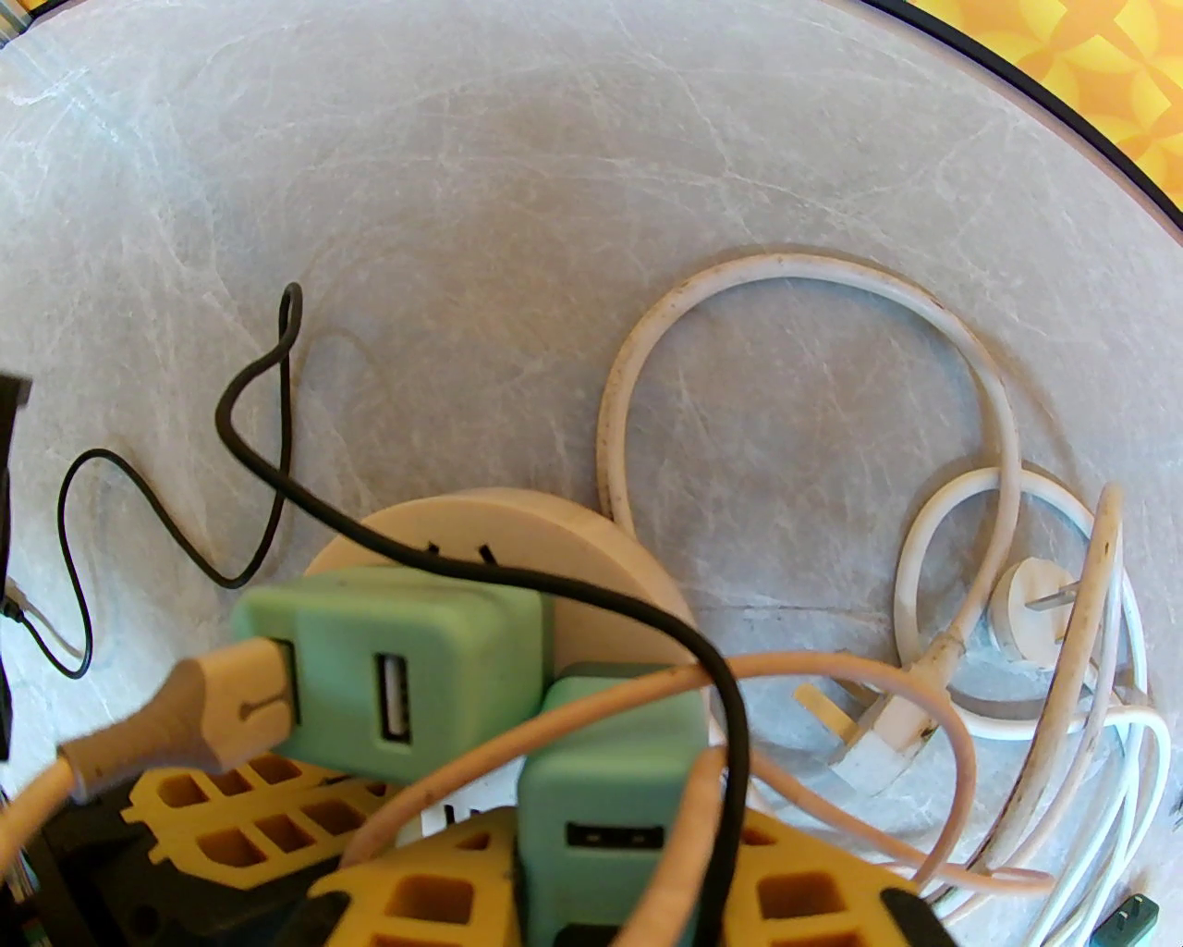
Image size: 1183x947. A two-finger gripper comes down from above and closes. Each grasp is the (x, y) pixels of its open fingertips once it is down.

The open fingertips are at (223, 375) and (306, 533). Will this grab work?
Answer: No

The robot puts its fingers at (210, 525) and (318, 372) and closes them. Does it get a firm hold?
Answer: Yes

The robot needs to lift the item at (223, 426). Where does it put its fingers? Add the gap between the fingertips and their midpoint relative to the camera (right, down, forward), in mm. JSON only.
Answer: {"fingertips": [[236, 508], [297, 400]], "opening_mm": 29, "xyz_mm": [-77, -12, 128]}

